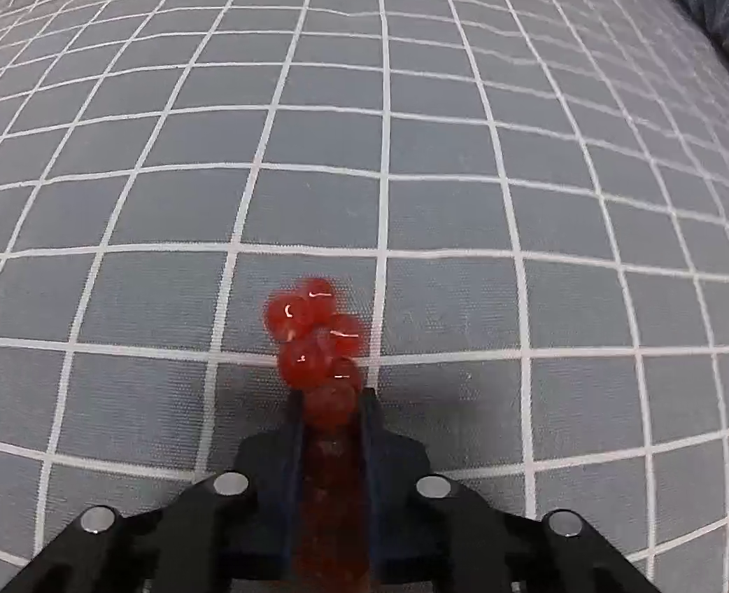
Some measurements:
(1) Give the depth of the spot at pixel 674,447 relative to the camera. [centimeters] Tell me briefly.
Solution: From the viewpoint of this photo, the spot at pixel 674,447 is 12.1 cm away.
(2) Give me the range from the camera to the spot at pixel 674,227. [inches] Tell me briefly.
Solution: From the viewpoint of this photo, the spot at pixel 674,227 is 6.7 in away.
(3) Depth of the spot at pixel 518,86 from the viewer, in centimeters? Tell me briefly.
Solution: The depth of the spot at pixel 518,86 is 20.2 cm.
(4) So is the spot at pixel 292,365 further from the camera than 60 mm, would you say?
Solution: yep
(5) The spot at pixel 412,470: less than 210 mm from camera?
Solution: yep
